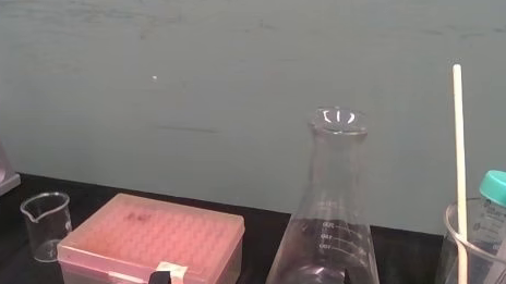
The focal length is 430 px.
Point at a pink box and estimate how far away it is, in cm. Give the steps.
Location: (110, 257)
Endpoints: (68, 235), (234, 283)
Size in the image = sqrt((234 - 68)**2 + (283 - 235)**2) = 173 px
Actual size ~ 12.7 cm
Depth = focal length * actual size / size in the image = 430 * 12.7 / 173 = 31.6 cm
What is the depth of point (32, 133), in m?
0.843
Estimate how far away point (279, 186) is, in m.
0.726
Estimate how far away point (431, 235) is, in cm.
40.2
